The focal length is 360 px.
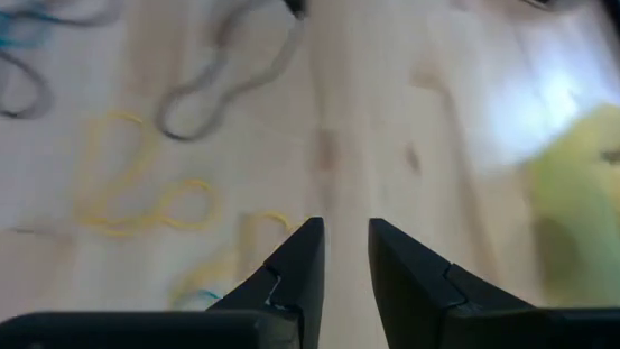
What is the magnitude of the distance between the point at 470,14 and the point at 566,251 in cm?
23.9

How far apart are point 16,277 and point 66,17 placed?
0.177m

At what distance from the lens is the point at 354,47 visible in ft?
0.994

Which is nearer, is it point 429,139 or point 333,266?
point 333,266

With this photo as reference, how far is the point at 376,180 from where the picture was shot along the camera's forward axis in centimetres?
25.9

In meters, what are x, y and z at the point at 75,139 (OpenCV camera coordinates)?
(-0.144, -0.021, 0.226)

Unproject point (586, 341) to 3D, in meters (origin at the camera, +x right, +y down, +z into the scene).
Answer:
(0.026, 0.016, 0.034)

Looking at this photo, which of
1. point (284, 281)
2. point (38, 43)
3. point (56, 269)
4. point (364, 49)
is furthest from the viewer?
point (364, 49)

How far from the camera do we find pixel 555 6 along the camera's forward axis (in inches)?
14.82

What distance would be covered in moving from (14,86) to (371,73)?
24.6 centimetres

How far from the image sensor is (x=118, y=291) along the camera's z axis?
0.655 ft

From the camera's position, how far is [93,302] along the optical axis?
19.5 cm

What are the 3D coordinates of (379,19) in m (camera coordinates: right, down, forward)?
(0.062, -0.138, 0.322)

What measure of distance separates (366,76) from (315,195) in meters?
0.113

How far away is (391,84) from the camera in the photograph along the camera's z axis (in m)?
0.296

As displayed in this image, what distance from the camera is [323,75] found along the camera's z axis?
0.936 feet

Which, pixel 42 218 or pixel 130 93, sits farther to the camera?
pixel 130 93

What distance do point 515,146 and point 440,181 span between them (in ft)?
0.279

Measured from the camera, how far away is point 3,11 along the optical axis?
0.813ft

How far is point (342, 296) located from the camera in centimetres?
22.3

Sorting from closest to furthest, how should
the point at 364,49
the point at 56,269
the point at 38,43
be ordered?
the point at 56,269
the point at 38,43
the point at 364,49

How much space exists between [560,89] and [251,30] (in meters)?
0.291
